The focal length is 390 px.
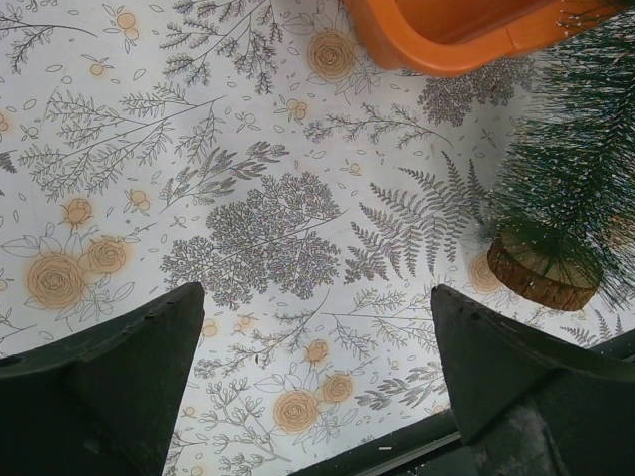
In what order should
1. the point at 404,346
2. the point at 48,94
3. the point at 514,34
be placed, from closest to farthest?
the point at 514,34 < the point at 48,94 < the point at 404,346

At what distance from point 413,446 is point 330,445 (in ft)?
0.273

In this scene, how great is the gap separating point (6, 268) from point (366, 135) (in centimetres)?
29.8

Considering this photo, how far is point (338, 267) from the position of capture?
33.7 centimetres

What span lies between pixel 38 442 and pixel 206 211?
10.22 inches

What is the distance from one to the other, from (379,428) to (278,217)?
21.4cm

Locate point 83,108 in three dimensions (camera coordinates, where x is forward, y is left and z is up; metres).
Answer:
(0.292, 0.175, 0.097)

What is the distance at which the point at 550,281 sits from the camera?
0.280 meters

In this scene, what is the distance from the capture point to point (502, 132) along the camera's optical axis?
0.355m

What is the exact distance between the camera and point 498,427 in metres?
0.092

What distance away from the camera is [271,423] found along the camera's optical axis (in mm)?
338

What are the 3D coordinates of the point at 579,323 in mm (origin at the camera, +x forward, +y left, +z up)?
(386, -262, -86)

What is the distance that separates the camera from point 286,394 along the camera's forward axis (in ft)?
1.109

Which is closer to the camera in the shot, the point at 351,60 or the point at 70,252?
the point at 70,252

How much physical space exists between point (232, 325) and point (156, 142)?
0.520 feet

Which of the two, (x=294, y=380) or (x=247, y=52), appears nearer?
(x=247, y=52)

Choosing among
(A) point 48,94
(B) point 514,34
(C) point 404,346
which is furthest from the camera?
(C) point 404,346

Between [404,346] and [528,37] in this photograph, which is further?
[404,346]

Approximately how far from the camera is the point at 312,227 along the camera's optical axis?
33.0 cm

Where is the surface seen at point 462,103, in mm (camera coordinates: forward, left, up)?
(345, -129, 119)

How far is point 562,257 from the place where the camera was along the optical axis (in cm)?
27.5

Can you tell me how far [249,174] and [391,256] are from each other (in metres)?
0.140

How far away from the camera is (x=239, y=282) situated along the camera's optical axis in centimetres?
32.3
